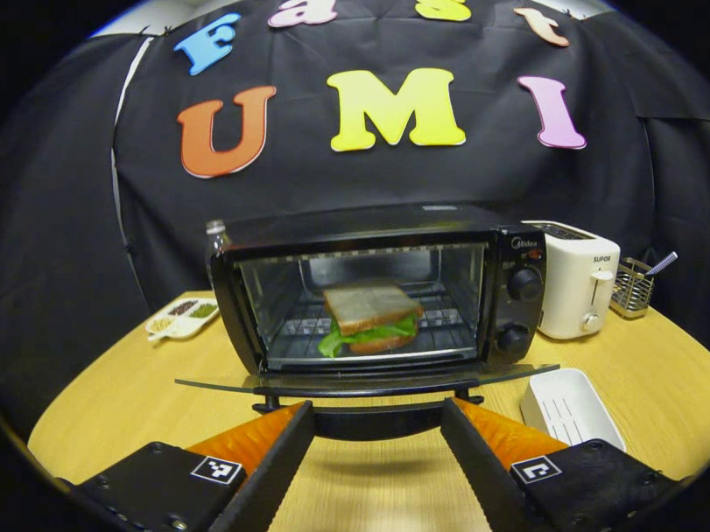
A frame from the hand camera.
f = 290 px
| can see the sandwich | yes |
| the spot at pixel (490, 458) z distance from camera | 6.9 centimeters |
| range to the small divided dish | 49.8 centimeters |
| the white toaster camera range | 28.0 centimeters |
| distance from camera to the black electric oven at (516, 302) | 25.0 centimeters |
